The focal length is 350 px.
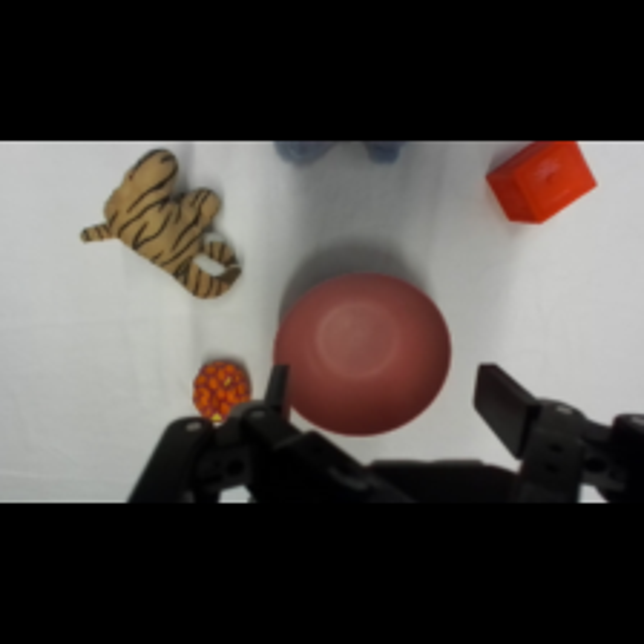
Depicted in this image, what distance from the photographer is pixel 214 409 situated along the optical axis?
361mm

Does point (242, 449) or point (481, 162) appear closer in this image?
point (242, 449)

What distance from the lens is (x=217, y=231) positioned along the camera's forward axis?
0.364 m

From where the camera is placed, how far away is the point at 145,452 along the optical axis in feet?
1.455

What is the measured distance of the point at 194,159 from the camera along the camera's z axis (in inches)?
13.56

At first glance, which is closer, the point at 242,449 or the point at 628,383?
the point at 242,449

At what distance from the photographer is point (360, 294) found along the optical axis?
14.55 inches

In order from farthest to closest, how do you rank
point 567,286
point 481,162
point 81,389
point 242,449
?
point 81,389 → point 567,286 → point 481,162 → point 242,449

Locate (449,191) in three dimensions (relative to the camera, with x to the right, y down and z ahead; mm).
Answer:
(129, -138, 355)

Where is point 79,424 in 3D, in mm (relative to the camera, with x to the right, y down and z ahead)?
(-302, 121, 430)

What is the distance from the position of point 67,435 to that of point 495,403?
50.2 centimetres

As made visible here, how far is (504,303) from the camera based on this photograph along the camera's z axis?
389mm

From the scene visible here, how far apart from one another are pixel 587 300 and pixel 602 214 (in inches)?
3.63

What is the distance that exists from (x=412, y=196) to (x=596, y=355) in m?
0.288

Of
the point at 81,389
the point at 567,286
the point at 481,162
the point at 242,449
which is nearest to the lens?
the point at 242,449

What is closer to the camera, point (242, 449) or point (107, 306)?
point (242, 449)

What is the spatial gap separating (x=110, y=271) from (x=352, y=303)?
263 mm

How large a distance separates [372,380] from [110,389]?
1.025 ft

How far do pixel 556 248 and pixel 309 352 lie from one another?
289mm

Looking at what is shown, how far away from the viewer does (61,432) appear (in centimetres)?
43.3

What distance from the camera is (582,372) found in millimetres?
414

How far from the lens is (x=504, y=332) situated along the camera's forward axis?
399 mm

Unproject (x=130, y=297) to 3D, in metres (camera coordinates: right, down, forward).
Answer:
(-0.213, -0.032, 0.384)
